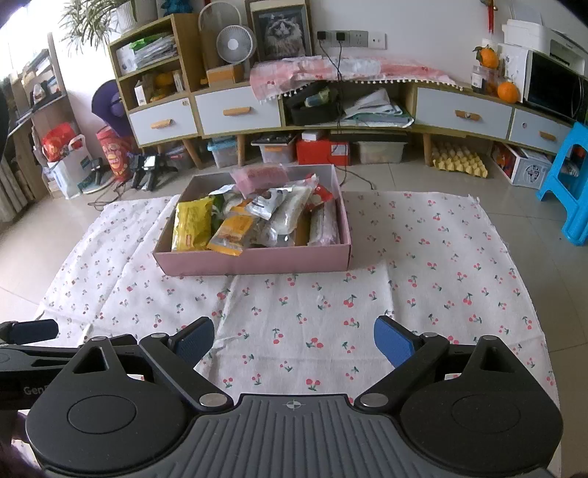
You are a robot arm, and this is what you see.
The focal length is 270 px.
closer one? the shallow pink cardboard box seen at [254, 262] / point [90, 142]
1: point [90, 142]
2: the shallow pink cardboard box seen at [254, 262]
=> 2
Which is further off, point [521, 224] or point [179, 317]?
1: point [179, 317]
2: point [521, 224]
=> 2
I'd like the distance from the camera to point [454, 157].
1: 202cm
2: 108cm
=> 2
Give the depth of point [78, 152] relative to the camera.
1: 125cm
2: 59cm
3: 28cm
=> 1
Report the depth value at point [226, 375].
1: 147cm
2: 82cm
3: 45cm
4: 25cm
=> 4
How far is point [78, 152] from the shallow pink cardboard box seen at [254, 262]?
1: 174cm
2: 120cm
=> 1
